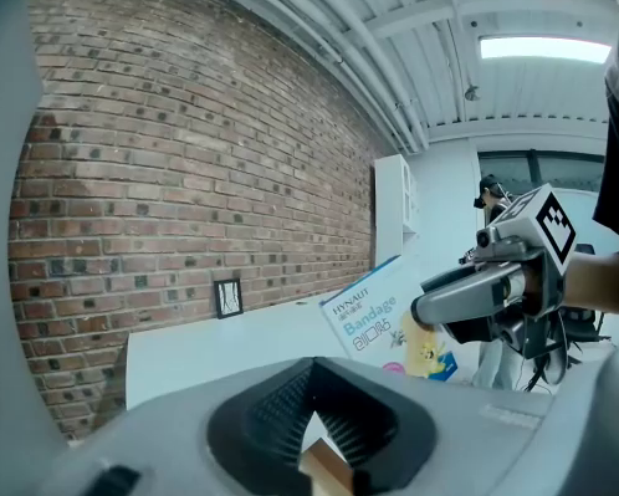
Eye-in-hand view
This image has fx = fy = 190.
The photo places the box @ (384, 327) at a depth of 0.14 meters.
Measured from the camera, pixel (180, 327) is 0.55 meters away.
The scene depth at pixel (454, 149) is 2.20 meters.
